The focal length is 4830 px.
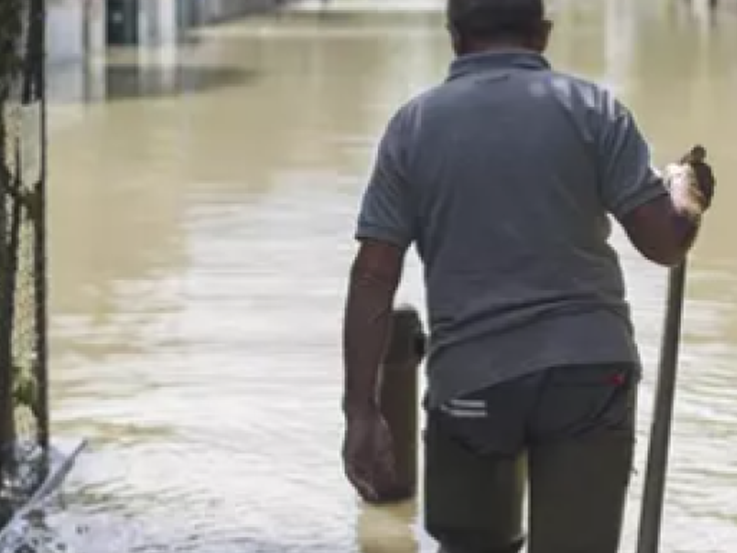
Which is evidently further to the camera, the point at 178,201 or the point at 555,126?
the point at 178,201

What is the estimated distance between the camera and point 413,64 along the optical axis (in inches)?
2585

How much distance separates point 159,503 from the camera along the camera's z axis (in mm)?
15211

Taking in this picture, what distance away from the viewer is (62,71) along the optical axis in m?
59.2

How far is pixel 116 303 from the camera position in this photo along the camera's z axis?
918 inches

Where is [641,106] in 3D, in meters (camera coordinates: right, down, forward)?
(2.81, -1.75, 49.66)

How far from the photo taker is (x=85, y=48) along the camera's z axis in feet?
218

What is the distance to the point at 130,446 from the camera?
55.4 feet

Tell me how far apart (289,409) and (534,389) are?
9302 millimetres

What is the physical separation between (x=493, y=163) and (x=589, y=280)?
0.30 meters

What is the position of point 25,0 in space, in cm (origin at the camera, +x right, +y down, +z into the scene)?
(-106, -85, 1489)

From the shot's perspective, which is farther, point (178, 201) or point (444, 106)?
point (178, 201)

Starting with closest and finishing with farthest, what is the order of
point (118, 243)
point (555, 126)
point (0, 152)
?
1. point (555, 126)
2. point (0, 152)
3. point (118, 243)

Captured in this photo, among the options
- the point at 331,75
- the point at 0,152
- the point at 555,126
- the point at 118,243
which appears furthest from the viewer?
the point at 331,75

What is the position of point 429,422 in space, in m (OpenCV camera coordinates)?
(0.12, 0.28, 9.20)

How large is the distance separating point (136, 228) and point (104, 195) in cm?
347

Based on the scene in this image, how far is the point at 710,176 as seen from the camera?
931 cm

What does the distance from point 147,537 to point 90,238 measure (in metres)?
13.7

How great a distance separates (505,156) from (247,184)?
82.4 ft

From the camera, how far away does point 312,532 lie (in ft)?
47.4

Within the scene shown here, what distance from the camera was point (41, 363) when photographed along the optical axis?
15646 millimetres

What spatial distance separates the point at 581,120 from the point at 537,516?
78cm

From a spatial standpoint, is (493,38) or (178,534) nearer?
(493,38)
